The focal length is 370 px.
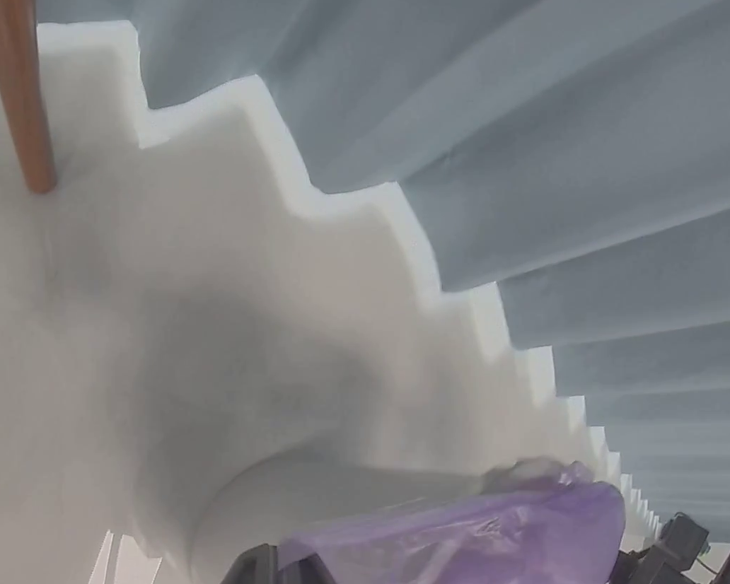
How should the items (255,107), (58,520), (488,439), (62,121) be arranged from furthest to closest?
(488,439), (255,107), (62,121), (58,520)

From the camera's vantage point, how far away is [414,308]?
47.6 cm

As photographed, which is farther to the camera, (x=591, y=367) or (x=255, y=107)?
(x=591, y=367)

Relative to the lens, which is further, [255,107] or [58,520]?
[255,107]

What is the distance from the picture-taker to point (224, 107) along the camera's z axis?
362 millimetres

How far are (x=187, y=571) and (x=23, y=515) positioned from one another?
0.14 m

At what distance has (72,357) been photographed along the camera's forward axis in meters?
0.21

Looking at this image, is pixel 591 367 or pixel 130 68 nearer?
pixel 130 68

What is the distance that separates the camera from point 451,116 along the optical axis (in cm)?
31.6

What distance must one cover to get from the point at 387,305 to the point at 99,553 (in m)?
0.39

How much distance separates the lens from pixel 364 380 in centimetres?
39.4

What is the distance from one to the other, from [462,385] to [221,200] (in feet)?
1.29

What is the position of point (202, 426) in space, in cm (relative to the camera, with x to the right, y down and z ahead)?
(-13.1, 10.9, 26.5)

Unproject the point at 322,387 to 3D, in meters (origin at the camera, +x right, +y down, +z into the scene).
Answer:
(-0.040, 0.094, 0.355)

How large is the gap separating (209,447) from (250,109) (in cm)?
35.4

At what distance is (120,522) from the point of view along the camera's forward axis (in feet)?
0.65

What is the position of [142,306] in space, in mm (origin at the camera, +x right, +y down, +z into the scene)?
(-177, 7, 259)

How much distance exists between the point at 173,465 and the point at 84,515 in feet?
0.27

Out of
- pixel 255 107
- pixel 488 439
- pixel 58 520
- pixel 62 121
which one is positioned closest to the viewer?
pixel 58 520

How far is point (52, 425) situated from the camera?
18.7 centimetres

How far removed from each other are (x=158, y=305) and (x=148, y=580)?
229 mm

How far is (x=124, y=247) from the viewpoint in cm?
26.1

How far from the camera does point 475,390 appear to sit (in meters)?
0.53
